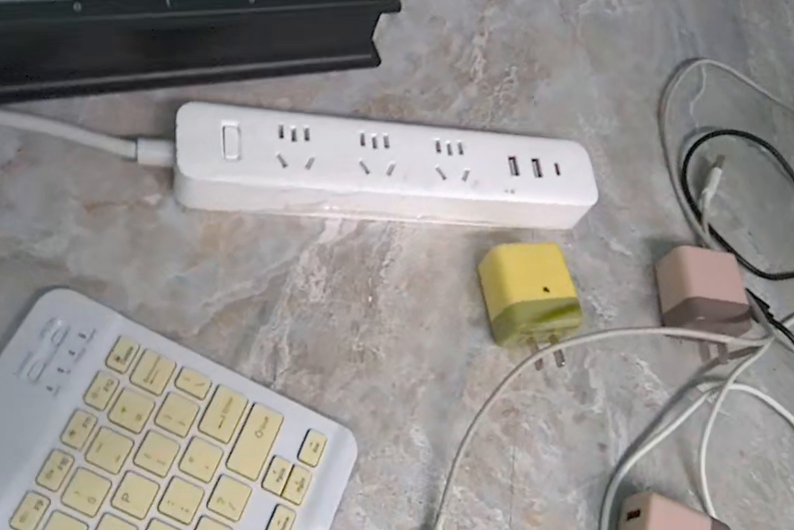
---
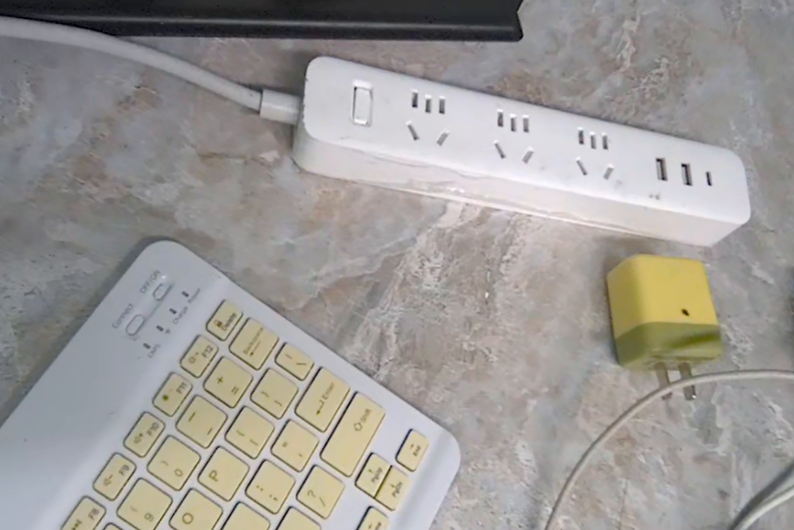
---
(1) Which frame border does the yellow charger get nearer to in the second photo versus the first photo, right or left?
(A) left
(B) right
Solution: B
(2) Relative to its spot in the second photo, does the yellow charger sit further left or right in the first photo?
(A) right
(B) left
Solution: B
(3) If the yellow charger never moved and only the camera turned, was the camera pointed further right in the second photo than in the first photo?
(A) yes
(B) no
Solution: B
